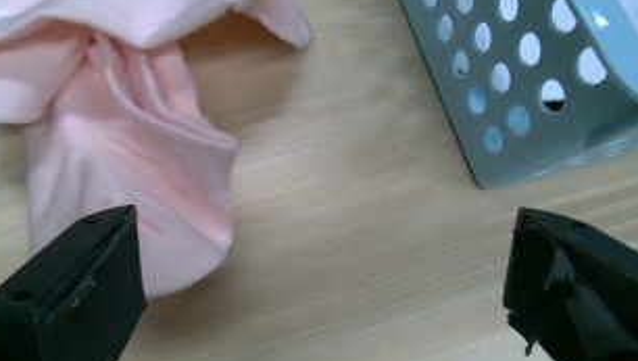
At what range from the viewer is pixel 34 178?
0.144 meters

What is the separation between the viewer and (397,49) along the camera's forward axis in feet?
0.641

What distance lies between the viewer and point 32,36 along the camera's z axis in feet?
0.422

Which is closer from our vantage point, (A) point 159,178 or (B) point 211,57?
(A) point 159,178

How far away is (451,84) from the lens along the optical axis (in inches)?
7.07

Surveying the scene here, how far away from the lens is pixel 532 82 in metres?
0.140

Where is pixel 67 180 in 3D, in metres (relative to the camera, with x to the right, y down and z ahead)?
(-0.079, 0.000, 0.137)

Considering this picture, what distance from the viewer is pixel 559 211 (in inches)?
7.34

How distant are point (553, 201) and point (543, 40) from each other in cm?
8.0

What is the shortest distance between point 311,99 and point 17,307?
139 millimetres

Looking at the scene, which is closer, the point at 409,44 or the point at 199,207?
the point at 199,207

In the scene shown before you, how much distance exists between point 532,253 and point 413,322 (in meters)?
0.081

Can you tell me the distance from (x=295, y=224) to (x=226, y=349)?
5.0cm

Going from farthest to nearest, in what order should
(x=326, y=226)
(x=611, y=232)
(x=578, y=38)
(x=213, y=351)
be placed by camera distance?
(x=611, y=232) → (x=326, y=226) → (x=213, y=351) → (x=578, y=38)

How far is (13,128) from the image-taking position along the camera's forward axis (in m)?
0.157

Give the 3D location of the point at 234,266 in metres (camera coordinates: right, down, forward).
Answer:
(-0.030, 0.030, 0.157)

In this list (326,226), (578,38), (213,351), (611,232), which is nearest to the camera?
(578,38)

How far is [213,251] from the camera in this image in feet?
0.404

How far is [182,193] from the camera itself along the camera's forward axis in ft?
0.448

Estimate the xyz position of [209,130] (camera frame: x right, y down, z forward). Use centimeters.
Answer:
(-3.2, -1.4, 12.9)

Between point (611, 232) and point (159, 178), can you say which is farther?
point (611, 232)

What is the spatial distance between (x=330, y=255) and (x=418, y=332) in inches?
1.63

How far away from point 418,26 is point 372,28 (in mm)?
19
